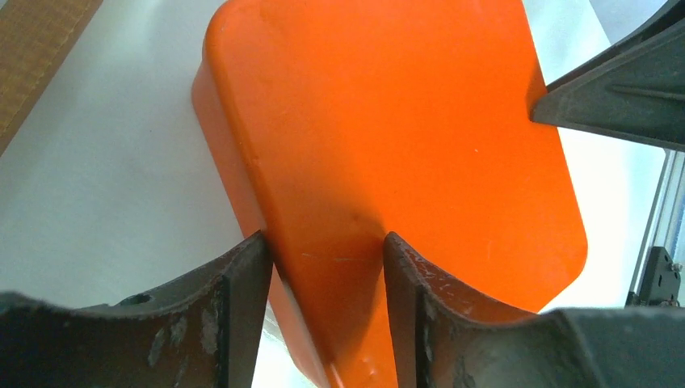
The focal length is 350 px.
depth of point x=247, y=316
10.8 cm.

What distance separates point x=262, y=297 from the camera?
12.7 cm.

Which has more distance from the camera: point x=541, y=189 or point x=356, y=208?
Point x=541, y=189.

